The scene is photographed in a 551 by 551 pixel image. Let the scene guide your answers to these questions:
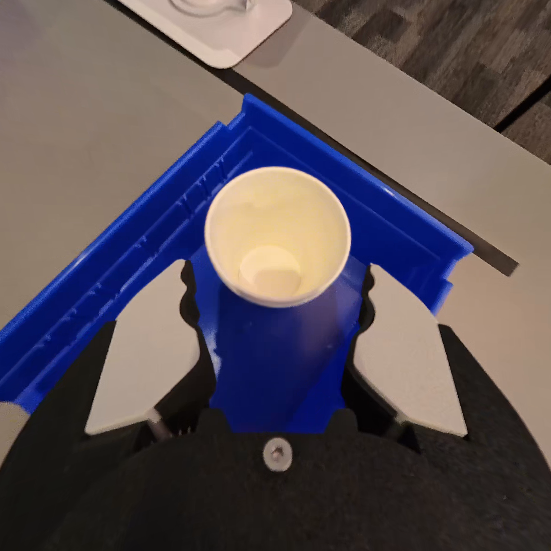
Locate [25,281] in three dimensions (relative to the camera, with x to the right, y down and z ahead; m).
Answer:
(-0.253, 0.007, 0.259)

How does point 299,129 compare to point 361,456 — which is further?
point 299,129

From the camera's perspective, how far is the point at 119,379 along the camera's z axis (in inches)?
2.60

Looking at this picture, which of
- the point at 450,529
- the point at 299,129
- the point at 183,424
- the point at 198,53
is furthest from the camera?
the point at 198,53

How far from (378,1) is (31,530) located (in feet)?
7.20

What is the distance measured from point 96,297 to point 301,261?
0.514ft

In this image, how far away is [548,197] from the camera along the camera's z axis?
12.49 inches

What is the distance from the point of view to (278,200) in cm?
15.1

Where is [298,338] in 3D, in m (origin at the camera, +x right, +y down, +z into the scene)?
(0.025, 0.066, 0.257)

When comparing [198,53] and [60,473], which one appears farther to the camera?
[198,53]

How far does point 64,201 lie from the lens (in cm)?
28.2

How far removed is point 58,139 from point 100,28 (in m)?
0.17

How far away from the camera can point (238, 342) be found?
0.832ft

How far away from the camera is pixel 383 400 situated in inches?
2.42

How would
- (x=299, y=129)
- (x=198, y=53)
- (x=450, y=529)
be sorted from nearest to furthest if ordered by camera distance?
(x=450, y=529) < (x=299, y=129) < (x=198, y=53)

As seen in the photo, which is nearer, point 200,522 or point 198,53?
point 200,522

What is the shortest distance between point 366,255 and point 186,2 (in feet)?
1.37

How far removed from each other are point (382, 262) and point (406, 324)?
0.615 ft

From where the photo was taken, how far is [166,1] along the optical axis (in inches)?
13.98

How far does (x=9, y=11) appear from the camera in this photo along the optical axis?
1.114ft

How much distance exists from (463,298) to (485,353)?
0.204 ft

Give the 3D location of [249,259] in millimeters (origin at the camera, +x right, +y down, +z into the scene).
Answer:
(-17, -10, 168)

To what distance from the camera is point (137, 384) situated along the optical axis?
65 mm
